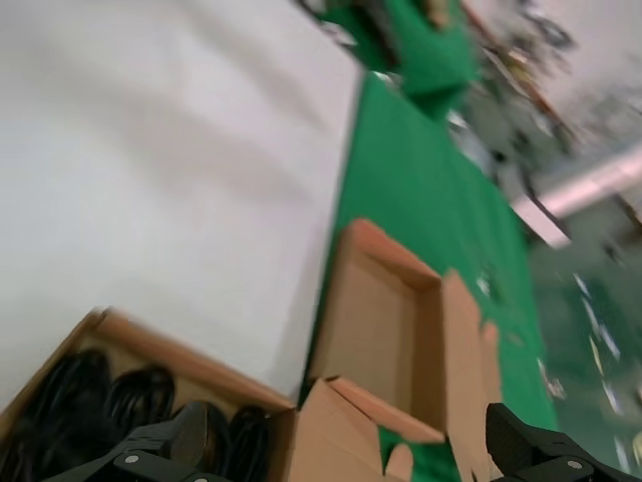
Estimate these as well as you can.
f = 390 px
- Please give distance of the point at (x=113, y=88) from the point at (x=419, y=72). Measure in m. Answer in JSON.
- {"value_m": 1.28}
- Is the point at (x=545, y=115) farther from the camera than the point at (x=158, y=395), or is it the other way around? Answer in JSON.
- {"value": "point at (x=545, y=115)"}
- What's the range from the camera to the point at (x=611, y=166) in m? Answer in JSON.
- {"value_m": 2.64}
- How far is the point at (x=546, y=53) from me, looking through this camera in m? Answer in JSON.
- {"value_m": 4.94}
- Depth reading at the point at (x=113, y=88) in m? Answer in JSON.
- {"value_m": 0.43}
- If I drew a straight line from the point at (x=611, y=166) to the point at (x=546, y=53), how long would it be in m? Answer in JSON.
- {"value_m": 3.10}
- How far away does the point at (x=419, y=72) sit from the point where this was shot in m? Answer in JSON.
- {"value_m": 1.46}
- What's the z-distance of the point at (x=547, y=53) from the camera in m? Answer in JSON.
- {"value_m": 4.94}
